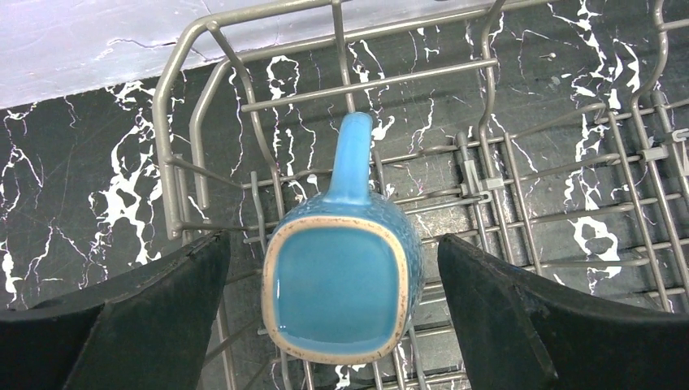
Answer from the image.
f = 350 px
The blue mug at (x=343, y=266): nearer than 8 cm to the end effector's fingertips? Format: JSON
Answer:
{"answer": true}
